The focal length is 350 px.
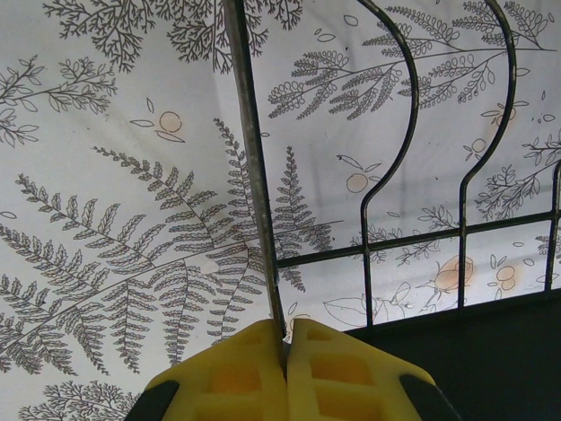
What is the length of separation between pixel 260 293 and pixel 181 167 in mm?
61

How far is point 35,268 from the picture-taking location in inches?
5.23

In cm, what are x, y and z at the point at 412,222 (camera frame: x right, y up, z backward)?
(5.5, -0.5, -14.6)

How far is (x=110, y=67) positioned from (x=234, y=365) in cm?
10.2

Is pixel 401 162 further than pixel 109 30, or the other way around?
pixel 401 162

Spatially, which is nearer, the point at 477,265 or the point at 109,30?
the point at 109,30

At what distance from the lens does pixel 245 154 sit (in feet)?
0.42

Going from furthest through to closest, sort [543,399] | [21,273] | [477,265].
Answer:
[477,265]
[21,273]
[543,399]

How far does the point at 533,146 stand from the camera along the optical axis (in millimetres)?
142

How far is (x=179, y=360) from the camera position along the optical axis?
153mm

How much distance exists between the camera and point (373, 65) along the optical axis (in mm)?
125

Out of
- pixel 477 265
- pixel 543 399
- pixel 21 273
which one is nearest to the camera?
pixel 543 399

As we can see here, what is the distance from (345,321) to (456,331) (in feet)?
0.15

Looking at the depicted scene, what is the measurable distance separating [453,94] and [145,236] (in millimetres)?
130

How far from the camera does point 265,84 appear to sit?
0.403 feet

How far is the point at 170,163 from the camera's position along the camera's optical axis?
0.13 metres

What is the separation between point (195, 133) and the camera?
0.410 feet

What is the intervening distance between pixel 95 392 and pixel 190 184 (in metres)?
0.10

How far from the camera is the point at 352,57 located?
0.12 m

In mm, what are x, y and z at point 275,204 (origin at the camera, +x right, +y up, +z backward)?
(-2, 2, -137)

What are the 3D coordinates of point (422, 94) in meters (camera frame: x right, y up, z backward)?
(0.053, 0.044, -0.131)

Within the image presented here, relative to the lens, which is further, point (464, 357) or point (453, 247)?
point (453, 247)

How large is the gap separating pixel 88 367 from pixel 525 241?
0.20m
